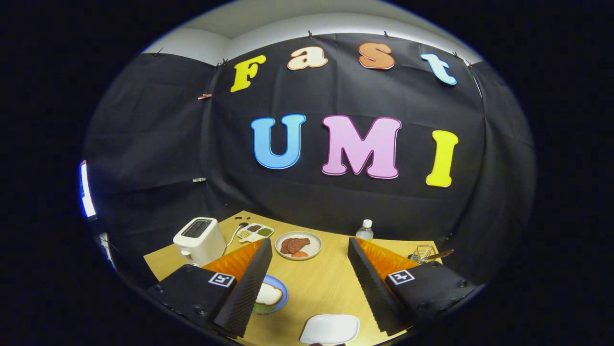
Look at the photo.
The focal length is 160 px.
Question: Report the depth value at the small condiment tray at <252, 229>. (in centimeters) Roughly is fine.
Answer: 73 centimeters.

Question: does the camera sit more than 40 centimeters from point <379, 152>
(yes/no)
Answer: Yes.

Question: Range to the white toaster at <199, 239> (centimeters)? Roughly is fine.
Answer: 38 centimeters.

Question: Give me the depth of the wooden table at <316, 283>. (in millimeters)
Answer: 416 millimeters.

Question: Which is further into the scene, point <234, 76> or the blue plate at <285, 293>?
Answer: Point <234, 76>.

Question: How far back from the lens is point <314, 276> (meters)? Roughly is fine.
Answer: 0.45 meters.

